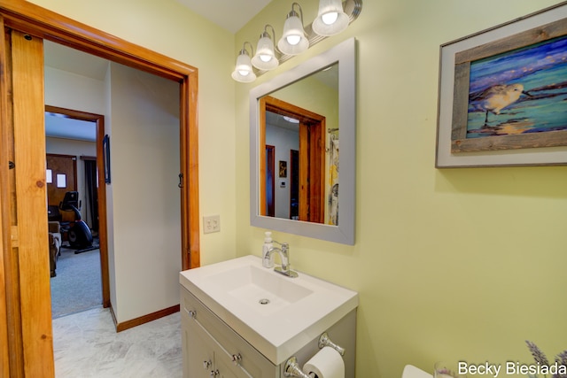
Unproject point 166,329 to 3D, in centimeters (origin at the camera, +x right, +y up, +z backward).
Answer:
(-109, -131, -203)

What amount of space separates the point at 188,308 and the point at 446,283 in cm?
120

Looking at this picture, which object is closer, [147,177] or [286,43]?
[286,43]

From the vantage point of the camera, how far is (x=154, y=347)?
1.79 metres

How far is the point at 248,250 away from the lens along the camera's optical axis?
5.09ft

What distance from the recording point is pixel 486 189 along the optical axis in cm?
67

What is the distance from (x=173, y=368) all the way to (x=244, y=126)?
5.99ft

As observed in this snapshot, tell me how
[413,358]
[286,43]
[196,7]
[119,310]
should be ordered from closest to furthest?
[413,358] → [286,43] → [196,7] → [119,310]

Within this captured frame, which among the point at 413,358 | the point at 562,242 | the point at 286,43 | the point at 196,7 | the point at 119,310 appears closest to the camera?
the point at 562,242

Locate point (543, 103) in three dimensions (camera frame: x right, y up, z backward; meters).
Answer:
(0.69, 0.23, -0.58)

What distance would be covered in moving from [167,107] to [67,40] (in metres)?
1.26

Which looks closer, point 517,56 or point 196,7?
point 517,56

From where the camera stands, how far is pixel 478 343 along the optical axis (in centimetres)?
70

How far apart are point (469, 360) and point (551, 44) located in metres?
0.95

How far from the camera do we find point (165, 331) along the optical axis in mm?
2006

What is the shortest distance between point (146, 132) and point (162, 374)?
2.00 m

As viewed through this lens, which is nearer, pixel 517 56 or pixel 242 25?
pixel 517 56

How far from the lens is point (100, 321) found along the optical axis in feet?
6.94

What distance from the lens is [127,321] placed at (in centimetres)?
201

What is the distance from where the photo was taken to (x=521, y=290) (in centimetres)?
63

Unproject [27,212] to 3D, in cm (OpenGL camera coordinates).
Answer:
(-119, -11, -101)

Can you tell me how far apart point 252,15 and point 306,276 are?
5.42 feet

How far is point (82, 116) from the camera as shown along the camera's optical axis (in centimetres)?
226
